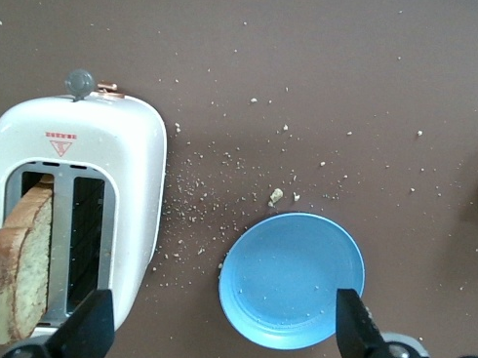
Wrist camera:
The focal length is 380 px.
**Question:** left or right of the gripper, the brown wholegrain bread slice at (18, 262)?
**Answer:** left

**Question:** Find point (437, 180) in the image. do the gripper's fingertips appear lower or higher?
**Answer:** lower

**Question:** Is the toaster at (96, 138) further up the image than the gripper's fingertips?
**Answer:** yes

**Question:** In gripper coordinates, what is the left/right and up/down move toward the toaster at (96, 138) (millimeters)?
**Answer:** left: 115 millimeters; up: 63 millimeters

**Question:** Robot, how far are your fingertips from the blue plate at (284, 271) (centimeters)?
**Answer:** 37.2 centimeters

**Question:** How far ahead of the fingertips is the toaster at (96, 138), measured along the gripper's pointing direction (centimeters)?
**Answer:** 14.8 centimeters

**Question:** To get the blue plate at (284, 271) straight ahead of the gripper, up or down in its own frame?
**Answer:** down

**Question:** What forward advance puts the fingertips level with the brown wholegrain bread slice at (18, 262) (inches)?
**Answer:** 3.5 inches

